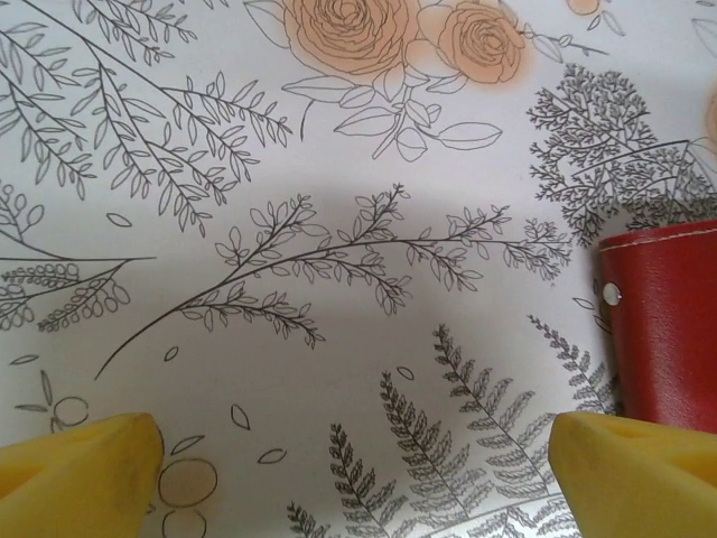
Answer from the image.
Determine the lateral and vertical displacement of the end effector required to align it with the red card holder near [669, 325] in the tool frame. Reply in plain English. -> Move 82 millimeters to the right and 6 millimeters up.
What forward advance puts the fingertips level with the red card holder near [669, 325]? Reply in plain English. -> Estimated 31 millimeters.
